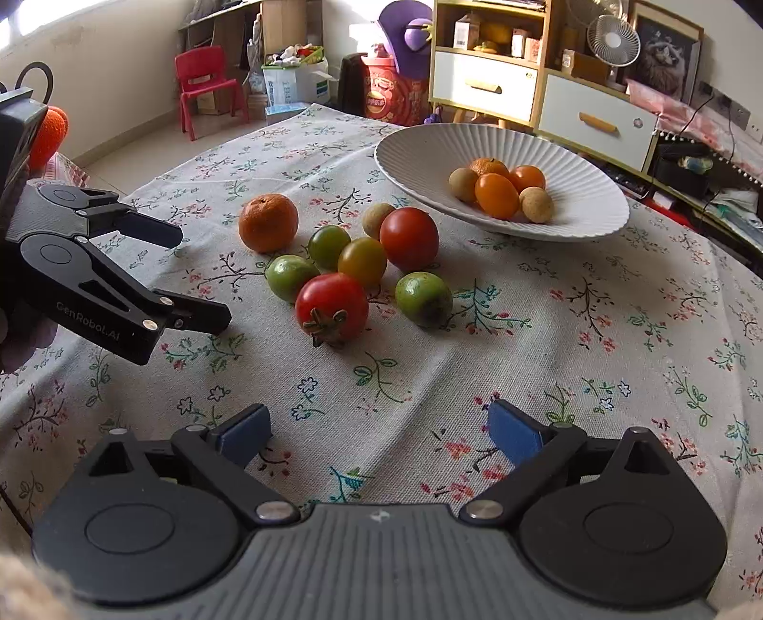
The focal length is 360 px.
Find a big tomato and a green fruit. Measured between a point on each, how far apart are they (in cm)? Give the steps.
Big tomato: at (332, 304), depth ≈ 16.1 cm
Green fruit: at (422, 295), depth ≈ 17.3 cm
Offset in the image plane ≈ 4.3 cm
Depth offset = 17.3 - 16.1 = 1.2 cm
Straight-line distance = √(offset in the image plane² + depth offset²) = √(4.3² + 1.2²) = 4.5 cm
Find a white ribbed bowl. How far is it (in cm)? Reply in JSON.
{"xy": [417, 158], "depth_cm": 27.6}
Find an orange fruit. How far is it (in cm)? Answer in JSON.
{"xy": [268, 220], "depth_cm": 21.3}
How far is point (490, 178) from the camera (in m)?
0.231
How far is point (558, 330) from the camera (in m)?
0.180
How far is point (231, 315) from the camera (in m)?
0.182
